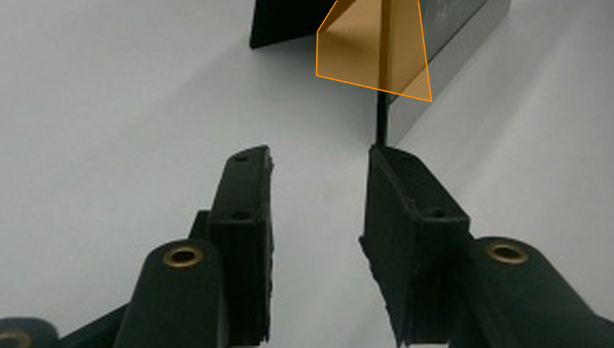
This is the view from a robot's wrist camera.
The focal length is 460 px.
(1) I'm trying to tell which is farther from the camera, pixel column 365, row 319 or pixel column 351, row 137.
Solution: Pixel column 351, row 137 is further away.
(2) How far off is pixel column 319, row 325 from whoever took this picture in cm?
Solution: Looks like 16 cm.
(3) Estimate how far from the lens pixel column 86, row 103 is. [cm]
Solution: About 21 cm.
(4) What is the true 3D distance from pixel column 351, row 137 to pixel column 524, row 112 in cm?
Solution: roughly 10 cm
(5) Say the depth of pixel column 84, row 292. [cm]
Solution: Depth: 16 cm.
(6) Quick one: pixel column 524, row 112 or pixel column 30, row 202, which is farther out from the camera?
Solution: I'd go with pixel column 524, row 112.
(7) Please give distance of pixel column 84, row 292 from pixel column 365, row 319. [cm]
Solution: About 10 cm apart.
